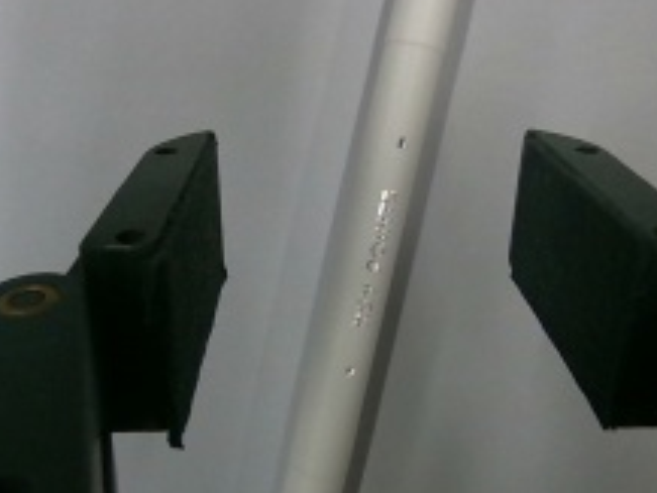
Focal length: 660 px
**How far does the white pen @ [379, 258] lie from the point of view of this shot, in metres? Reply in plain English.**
The z-distance from the camera to the white pen @ [379, 258] is 0.137m.

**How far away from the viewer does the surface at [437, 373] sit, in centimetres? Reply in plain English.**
The camera sees the surface at [437, 373] at a depth of 14.7cm.

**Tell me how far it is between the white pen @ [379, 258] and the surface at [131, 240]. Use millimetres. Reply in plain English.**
The vector from the white pen @ [379, 258] to the surface at [131, 240] has a length of 69mm.

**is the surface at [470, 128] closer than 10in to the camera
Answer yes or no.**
yes

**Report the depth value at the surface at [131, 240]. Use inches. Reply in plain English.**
The camera sees the surface at [131, 240] at a depth of 3.1in.

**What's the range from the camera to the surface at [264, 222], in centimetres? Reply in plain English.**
From where the picture was taken, the surface at [264, 222] is about 14.8cm away.

